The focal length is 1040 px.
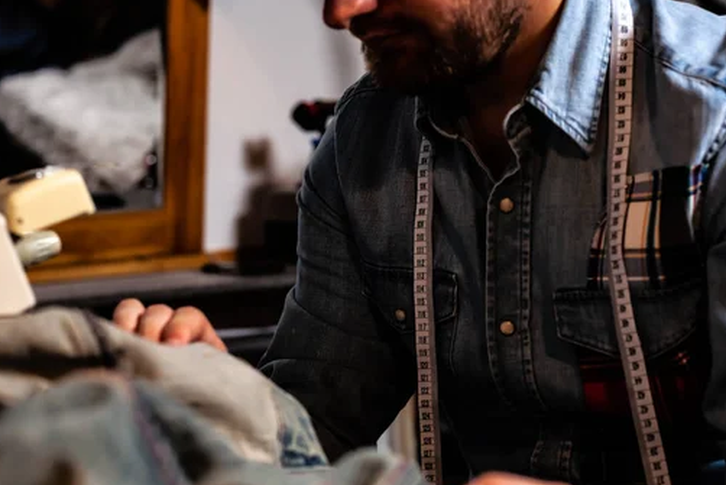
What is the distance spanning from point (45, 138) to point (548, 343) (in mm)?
1310

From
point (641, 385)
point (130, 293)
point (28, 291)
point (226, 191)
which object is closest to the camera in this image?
point (28, 291)

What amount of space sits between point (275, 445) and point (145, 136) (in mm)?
1607

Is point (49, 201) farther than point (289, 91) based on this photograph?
No

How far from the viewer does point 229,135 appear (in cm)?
226

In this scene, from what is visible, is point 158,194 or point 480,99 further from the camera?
point 158,194

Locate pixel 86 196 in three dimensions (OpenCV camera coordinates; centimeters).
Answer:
(-21, -3, 78)

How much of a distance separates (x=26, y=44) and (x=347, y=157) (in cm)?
107

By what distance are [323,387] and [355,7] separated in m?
0.40

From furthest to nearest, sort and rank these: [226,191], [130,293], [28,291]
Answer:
[226,191]
[130,293]
[28,291]

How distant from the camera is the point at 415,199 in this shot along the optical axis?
1.09 m

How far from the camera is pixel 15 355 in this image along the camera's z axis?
0.57 m

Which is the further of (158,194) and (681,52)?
(158,194)

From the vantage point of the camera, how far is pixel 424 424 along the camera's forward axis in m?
1.06

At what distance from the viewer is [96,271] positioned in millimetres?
2101

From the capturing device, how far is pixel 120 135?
2.10 metres

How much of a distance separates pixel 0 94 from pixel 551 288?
4.33 feet

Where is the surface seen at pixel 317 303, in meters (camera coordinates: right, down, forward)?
(-0.05, 0.07, 1.16)

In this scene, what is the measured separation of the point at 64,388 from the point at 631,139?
0.63 meters

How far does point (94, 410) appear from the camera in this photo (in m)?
0.47

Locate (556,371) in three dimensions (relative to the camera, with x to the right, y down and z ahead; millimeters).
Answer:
(186, 124, 999)

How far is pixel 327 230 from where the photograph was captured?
1172mm

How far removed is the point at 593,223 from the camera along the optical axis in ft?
3.19
